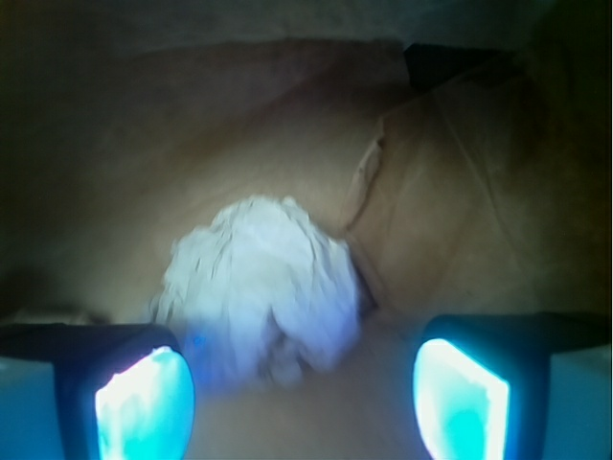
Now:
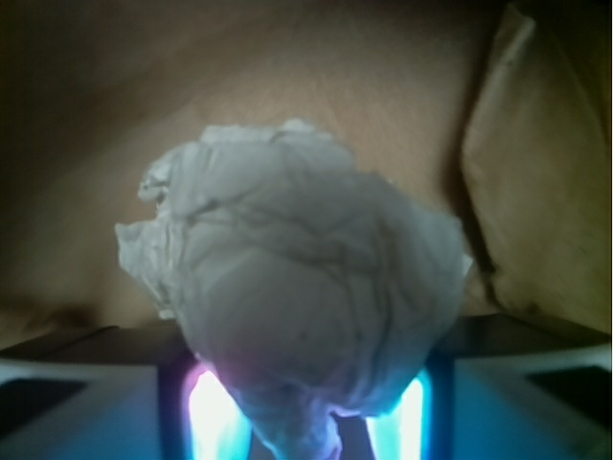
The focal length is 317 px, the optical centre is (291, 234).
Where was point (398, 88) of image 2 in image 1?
[318, 169]
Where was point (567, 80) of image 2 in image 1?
[456, 155]
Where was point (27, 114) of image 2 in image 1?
[71, 192]
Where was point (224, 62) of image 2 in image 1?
[196, 155]
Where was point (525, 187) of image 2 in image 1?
[412, 241]
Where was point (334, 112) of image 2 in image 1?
[272, 186]
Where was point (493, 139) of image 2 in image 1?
[384, 206]
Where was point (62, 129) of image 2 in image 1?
[94, 200]
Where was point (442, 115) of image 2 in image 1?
[349, 187]
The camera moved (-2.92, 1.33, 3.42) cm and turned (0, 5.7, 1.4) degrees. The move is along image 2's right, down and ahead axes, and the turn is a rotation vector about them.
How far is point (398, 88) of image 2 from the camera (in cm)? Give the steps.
Same point in image 1: (318, 169)
Lens distortion: small
Corrected for the turn = (318, 169) rotated by (0, -5.7, -1.4) degrees = (285, 169)
Parallax in x = 285 − 398 = -113 px
Pixels from centre = 285 − 291 = -6 px
Depth = (focal length × move right − pixels from centre × move ahead) ÷ parallax = (317 × (-2.92) − (-6) × 3.42) ÷ (-113) = (-925.64 − (-20.52)) ÷ (-113) = -905.12 ÷ (-113) = 8.0 cm
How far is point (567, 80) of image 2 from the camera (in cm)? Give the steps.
Same point in image 1: (456, 155)
Lens distortion: too large to triangulate
Depth by eye ≈ 7.5 cm
